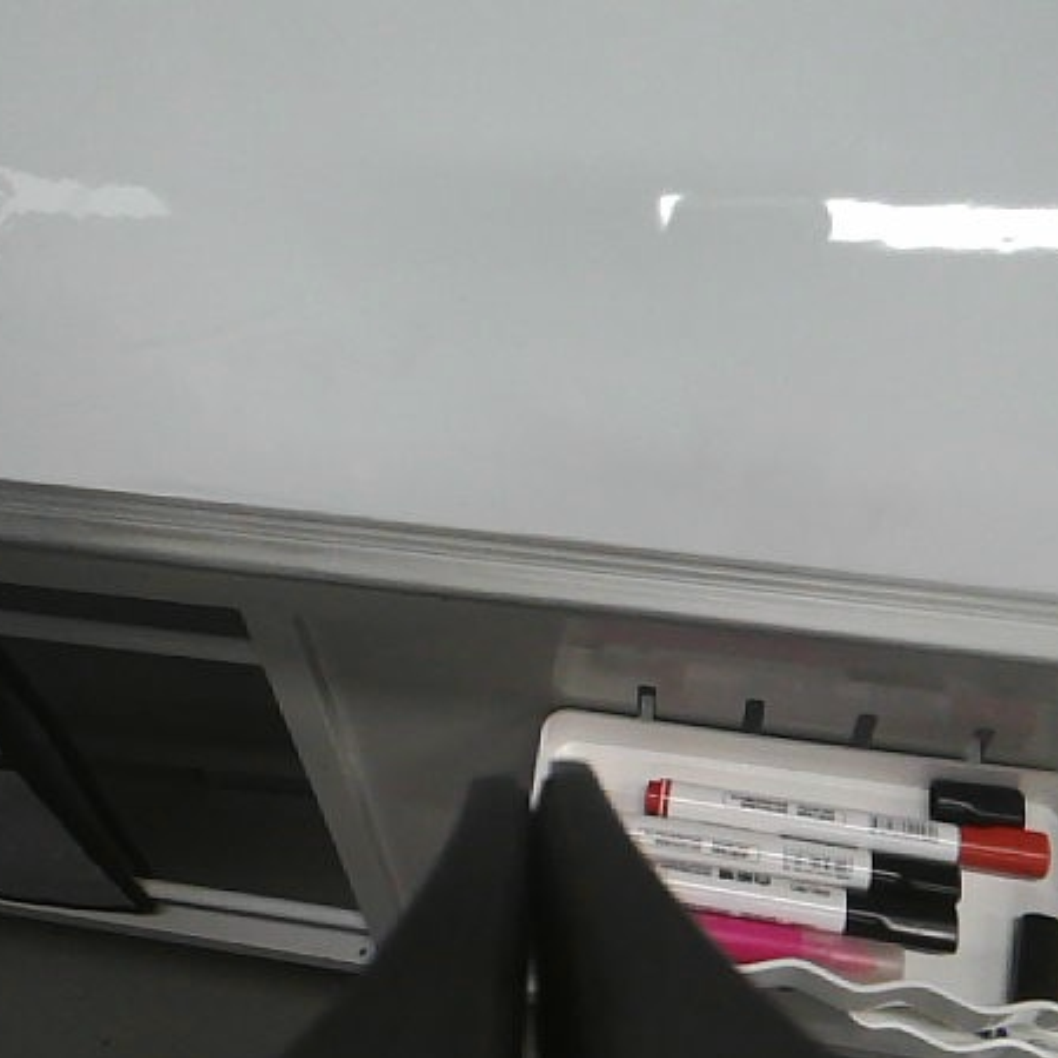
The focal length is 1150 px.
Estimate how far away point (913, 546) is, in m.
0.30
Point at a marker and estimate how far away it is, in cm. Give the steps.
Position in the image: (1016, 852)
Endpoints: (644, 799), (1049, 856)
Size in pixels = √((1049 - 644)² + (856 - 799)²) = 409 px
True size ≈ 14.4 cm
Depth = focal length × true size / size in pixels = 1150 × 14.4 / 409 = 40.5 cm
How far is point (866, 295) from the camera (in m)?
0.29
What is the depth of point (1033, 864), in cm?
41.1
